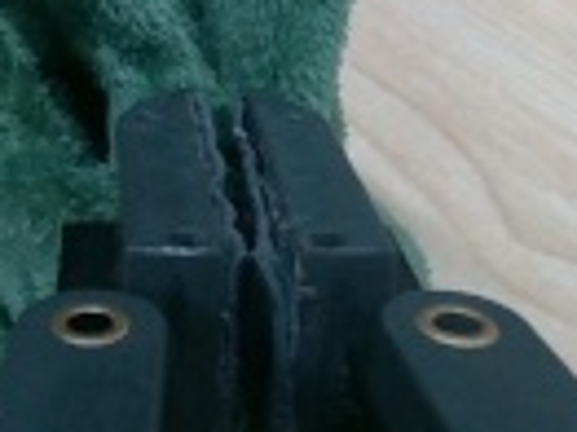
lens-to-pixel (218,59) distance:
10.9 centimetres
pixel (11,398) camera range:
6.0 centimetres
pixel (129,306) observed depth:
7.1 centimetres
deeper of pixel (37,354) and pixel (535,235):
pixel (535,235)
pixel (341,332) depth estimate:
7.8 centimetres
pixel (200,403) camera distance:
7.8 centimetres
